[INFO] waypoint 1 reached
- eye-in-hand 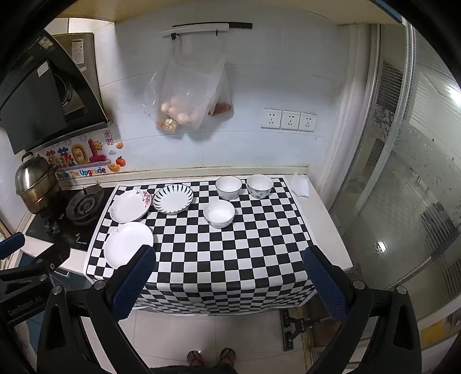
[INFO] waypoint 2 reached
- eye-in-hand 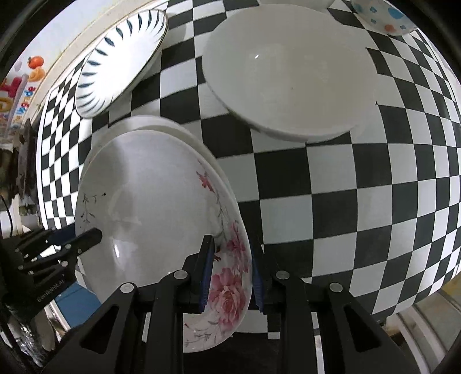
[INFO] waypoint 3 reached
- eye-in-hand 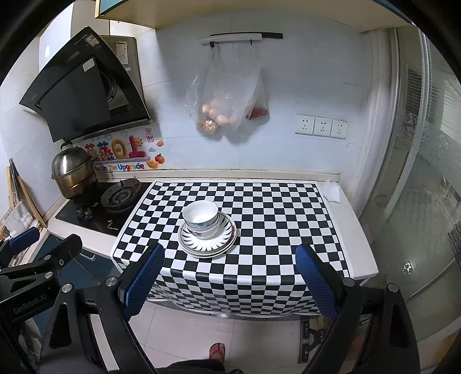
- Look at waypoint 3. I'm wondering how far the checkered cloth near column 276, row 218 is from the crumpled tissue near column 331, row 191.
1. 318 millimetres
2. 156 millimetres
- 1.
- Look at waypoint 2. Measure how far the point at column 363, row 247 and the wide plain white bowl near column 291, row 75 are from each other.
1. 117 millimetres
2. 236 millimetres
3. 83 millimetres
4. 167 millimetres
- 4.
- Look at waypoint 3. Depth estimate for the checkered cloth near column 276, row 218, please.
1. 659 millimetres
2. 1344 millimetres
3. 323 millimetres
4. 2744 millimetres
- 1.
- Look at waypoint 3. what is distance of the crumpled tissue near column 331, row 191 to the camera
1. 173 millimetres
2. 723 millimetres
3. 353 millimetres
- 2.
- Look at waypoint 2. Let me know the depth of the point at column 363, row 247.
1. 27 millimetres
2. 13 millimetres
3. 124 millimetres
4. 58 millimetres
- 3.
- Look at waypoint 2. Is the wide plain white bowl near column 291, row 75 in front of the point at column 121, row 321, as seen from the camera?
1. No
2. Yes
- 1.
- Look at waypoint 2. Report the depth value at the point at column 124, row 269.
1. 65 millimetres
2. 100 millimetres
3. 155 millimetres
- 3.
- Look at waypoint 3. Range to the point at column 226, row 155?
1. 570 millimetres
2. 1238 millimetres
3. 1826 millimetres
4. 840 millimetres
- 4.
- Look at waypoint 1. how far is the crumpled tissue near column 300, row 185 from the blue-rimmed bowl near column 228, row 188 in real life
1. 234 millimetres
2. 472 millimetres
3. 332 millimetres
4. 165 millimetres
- 3.
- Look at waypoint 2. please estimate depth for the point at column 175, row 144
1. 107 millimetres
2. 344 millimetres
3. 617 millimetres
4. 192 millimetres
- 1.
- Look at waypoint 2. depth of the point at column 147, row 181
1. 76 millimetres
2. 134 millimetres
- 2.
